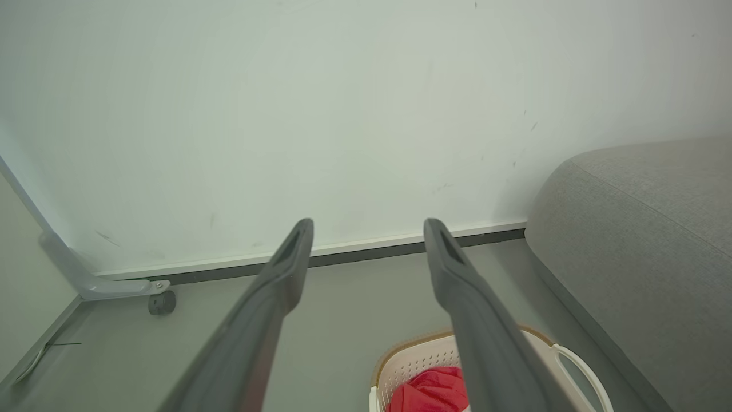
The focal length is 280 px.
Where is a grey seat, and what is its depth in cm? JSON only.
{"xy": [629, 228], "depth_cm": 42.3}
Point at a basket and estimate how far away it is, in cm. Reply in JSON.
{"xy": [425, 352], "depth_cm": 45.2}
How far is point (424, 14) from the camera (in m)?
0.50
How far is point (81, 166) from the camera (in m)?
0.55
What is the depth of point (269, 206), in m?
0.66
